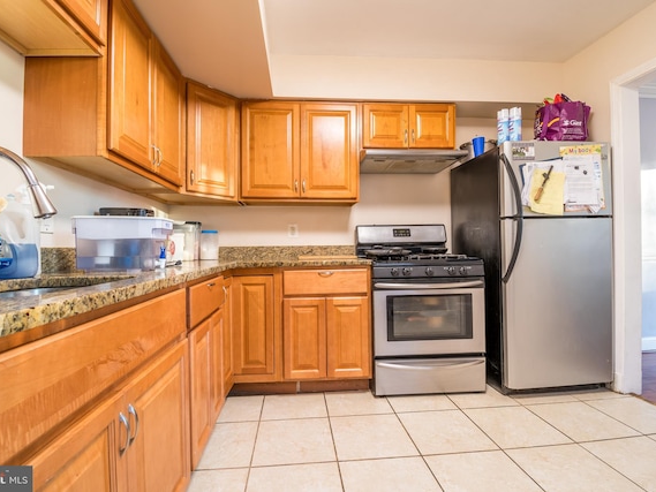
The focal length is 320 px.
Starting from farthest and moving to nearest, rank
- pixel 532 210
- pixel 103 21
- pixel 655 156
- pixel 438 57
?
pixel 655 156 → pixel 438 57 → pixel 532 210 → pixel 103 21

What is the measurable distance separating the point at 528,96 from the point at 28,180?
10.1ft

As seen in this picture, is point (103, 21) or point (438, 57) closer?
point (103, 21)

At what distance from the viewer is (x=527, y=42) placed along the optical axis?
7.58 feet

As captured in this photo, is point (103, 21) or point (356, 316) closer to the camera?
point (103, 21)

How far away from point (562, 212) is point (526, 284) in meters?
0.51

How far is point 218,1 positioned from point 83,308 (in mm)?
1464

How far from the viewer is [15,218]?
3.61 feet

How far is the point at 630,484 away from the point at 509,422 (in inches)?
20.2

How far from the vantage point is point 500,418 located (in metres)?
1.81

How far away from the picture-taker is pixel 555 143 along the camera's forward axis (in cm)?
209

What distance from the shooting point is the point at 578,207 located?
82.5 inches

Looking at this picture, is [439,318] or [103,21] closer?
[103,21]

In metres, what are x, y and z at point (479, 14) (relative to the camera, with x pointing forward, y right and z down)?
(2.03, 0.96, -1.47)

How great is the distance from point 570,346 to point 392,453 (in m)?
1.44

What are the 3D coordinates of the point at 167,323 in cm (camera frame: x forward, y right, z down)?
(102, -52, 25)

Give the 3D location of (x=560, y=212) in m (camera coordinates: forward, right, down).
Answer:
(2.06, 1.49, -0.21)

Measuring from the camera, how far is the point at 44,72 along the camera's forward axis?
1220 millimetres

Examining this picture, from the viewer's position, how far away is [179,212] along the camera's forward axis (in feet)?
8.41

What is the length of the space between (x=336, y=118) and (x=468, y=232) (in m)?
1.36

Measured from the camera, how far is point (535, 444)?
5.18 feet

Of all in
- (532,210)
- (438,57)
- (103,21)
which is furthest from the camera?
(438,57)

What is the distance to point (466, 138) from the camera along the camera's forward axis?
9.21 feet
